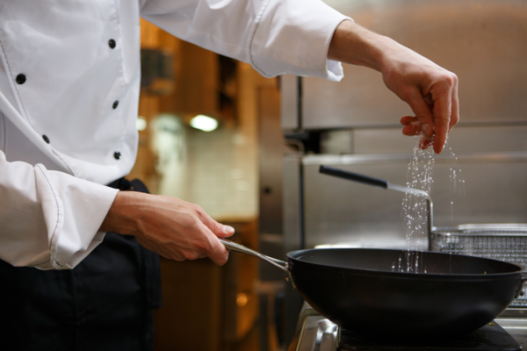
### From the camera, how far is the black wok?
0.773 metres

